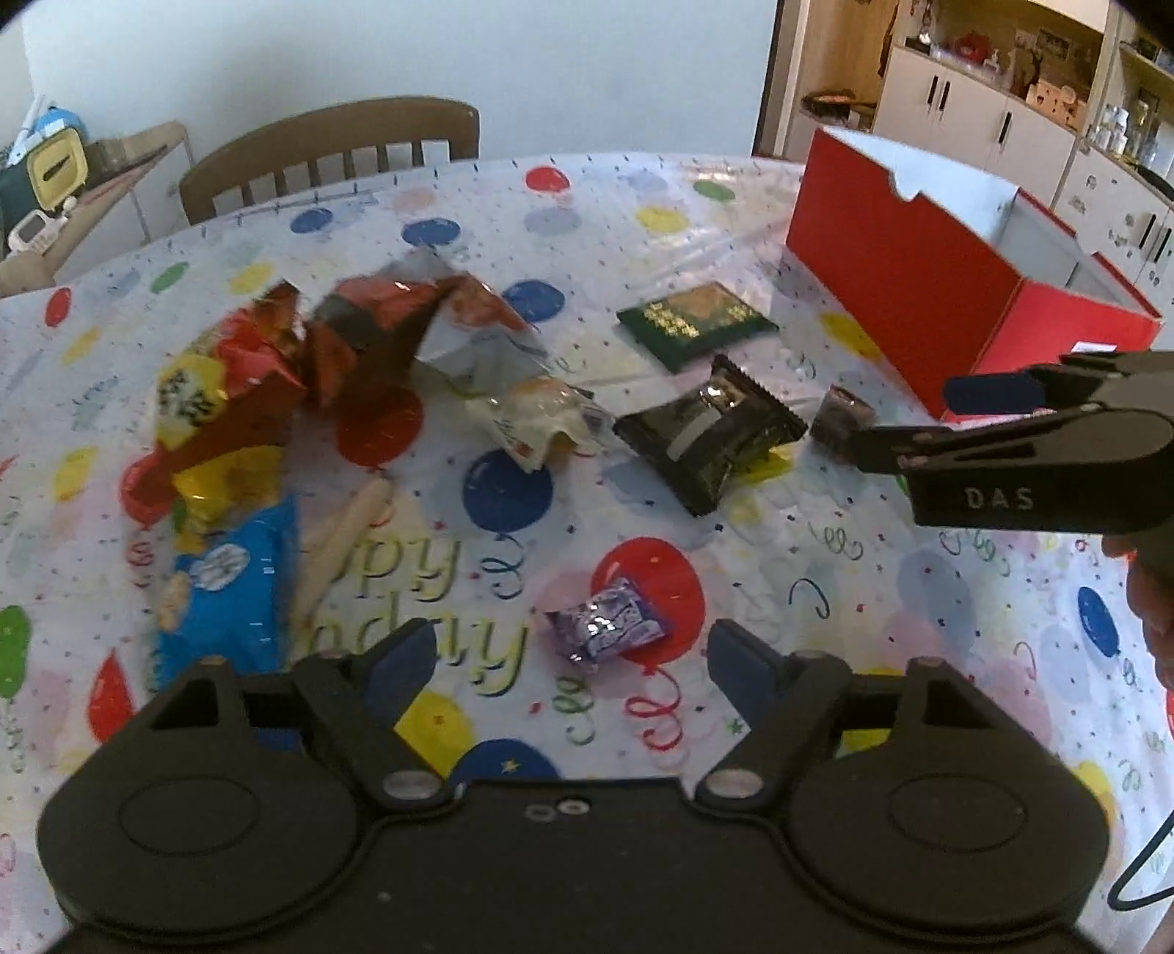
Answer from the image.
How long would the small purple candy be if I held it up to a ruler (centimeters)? 3.6 cm
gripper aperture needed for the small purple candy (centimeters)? 2.3 cm
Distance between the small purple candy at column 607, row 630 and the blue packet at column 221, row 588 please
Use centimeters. 13.0 cm
